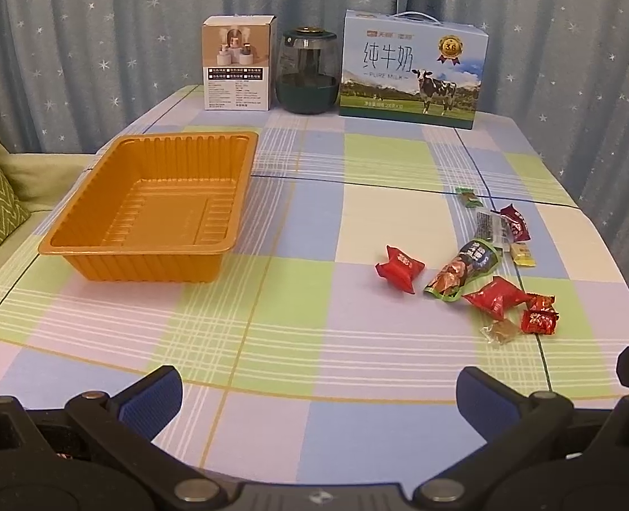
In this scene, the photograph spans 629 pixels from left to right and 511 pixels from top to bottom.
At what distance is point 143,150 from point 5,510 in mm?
586

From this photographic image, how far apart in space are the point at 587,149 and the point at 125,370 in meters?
1.223

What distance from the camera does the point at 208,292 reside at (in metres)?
0.415

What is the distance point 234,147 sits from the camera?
0.567m

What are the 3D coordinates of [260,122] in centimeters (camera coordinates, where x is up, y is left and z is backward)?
(24.5, 9.9, -74.7)

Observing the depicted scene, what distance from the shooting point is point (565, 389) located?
0.327 metres

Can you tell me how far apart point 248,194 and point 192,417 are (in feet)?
1.078

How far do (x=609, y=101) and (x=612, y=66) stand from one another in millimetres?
104

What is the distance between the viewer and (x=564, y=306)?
0.412 m

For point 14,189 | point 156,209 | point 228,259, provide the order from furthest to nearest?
point 14,189 → point 156,209 → point 228,259

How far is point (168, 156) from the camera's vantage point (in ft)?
1.862

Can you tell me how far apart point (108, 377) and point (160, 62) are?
0.913 meters

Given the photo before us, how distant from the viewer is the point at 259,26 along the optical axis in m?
0.695

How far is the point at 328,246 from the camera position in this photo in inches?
18.86

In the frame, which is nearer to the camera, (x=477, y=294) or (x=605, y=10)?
(x=477, y=294)

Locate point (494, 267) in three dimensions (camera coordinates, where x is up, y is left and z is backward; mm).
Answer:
(-13, -210, -458)

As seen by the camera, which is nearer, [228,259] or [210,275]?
[210,275]

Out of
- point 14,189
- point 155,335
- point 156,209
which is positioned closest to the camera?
point 155,335

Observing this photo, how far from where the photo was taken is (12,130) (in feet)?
3.635

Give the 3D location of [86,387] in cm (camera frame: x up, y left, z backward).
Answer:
(-11.4, 20.1, -31.7)

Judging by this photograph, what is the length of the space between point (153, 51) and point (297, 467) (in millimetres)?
1039

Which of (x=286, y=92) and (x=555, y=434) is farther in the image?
(x=286, y=92)

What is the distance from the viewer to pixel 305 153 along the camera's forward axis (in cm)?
65.5
